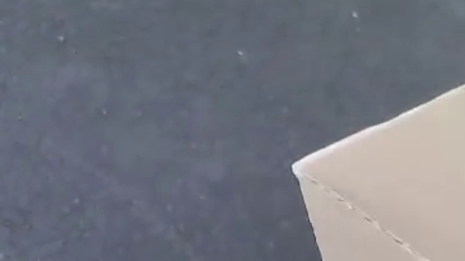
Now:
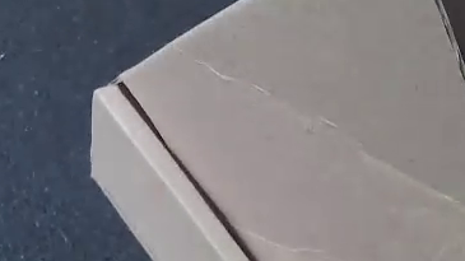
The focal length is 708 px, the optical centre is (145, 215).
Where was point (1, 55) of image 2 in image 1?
out of view
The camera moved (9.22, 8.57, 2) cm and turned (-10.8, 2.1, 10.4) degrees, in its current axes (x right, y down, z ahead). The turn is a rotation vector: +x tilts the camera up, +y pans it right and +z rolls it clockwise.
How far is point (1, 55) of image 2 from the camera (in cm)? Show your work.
In image 1: out of view, so can't triangulate
Depth by eye ≈ 27.5 cm
